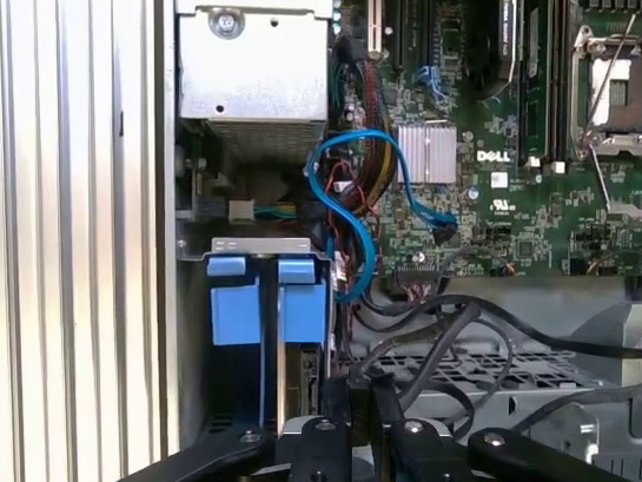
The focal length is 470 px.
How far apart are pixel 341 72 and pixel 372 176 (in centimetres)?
7.6

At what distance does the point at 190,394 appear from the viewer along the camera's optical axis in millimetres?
241

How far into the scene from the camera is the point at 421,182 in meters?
0.347

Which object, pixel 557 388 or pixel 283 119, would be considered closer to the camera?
pixel 283 119

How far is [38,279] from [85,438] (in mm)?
127

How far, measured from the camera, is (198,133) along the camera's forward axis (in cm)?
22.3

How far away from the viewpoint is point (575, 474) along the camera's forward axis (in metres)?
0.091

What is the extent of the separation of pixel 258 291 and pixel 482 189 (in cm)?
22.0

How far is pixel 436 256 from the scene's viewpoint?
356 mm

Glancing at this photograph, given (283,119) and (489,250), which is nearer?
(283,119)

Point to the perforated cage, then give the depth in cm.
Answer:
[485,372], 31.6 cm

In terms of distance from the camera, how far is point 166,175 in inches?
7.45

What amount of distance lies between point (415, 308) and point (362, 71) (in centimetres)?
17.2

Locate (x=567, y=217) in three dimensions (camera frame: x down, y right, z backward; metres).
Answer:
(-0.018, 0.194, -0.367)

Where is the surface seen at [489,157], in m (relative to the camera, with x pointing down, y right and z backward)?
(-0.064, 0.128, -0.357)

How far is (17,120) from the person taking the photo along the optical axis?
1.120 feet

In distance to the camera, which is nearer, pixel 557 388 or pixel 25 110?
pixel 557 388

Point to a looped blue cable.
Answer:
(344, 213)

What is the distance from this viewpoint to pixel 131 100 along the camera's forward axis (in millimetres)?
351
